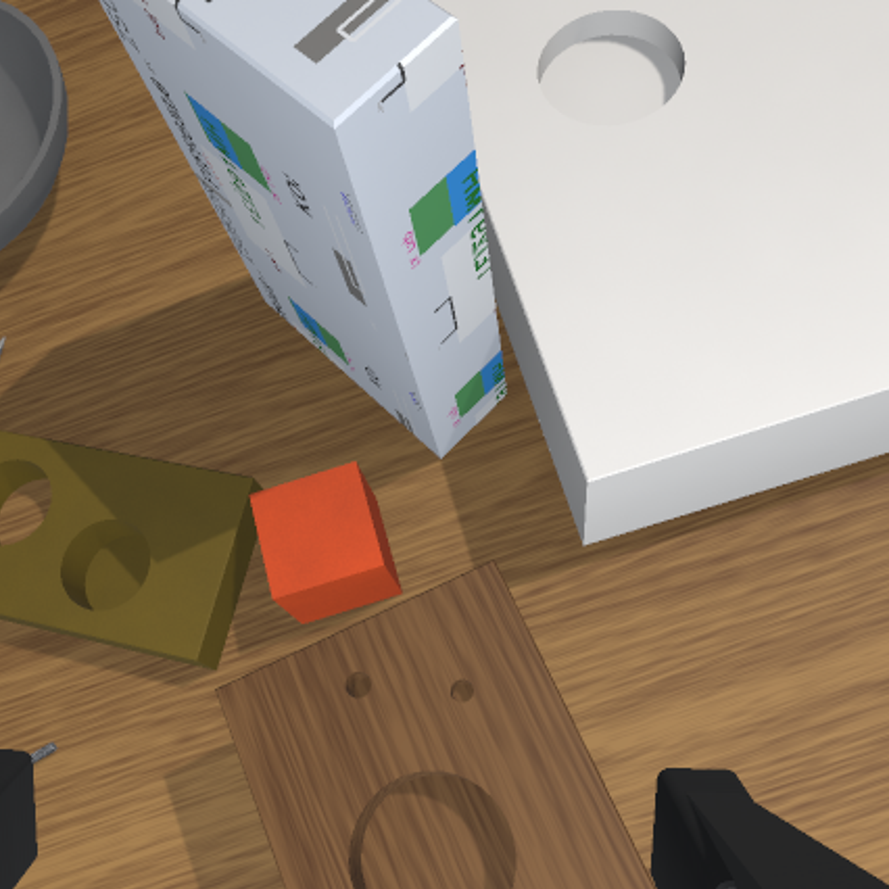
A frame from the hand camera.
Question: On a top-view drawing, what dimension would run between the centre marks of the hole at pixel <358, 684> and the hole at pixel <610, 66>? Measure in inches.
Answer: 7.5 inches

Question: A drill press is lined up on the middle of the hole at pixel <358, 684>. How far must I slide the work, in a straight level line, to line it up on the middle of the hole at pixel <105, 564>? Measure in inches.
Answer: 3.8 inches

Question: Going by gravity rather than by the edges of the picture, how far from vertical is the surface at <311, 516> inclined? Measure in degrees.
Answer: 90°

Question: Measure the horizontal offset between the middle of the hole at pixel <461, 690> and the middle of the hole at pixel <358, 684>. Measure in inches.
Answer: 1.0 inches

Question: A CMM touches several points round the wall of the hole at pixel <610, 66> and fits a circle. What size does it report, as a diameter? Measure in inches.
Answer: 1.7 inches

